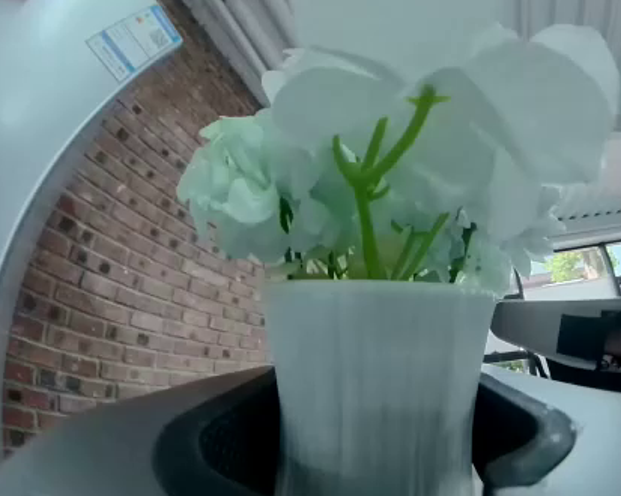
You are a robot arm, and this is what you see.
For this image, determine the depth of the vase seen at x=375, y=368. 58 mm.
The spot at pixel x=330, y=185 — depth? 79 mm.
Quick check: how far is the spot at pixel x=185, y=217 from the vase seen at x=375, y=368? 1004 mm.
